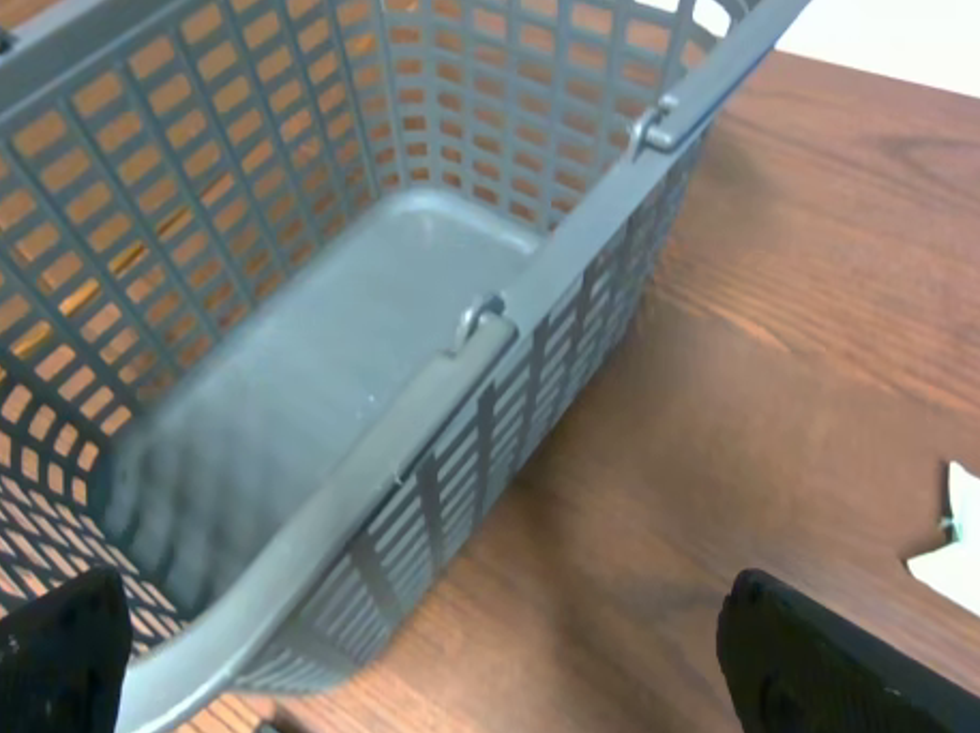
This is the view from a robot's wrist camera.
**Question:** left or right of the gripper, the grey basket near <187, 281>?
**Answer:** left

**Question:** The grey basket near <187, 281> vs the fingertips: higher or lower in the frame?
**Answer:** higher

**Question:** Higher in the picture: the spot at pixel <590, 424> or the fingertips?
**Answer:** the spot at pixel <590, 424>

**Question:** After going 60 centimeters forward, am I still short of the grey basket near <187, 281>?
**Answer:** no

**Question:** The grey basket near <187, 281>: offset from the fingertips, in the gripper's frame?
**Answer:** 15.0 centimeters left, 8.1 centimeters down, 35.6 centimeters forward

